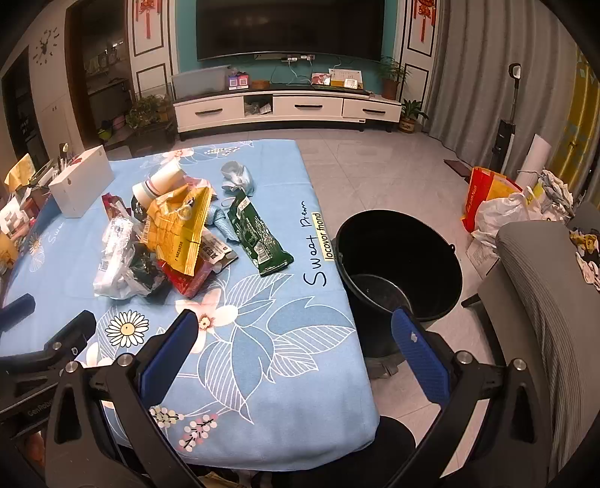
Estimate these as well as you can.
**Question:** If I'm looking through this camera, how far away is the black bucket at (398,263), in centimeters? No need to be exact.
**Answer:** About 46 centimeters from the camera.

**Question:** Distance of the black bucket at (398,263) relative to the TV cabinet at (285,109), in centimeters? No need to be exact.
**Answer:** Best guess: 173 centimeters.

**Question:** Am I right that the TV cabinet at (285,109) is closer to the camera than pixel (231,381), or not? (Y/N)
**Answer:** N

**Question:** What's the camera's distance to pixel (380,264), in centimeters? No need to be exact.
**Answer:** It's about 49 centimeters away.

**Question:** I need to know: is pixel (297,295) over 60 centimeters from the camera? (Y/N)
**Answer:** N

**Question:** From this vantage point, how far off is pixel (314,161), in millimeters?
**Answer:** 1445 millimeters, roughly.

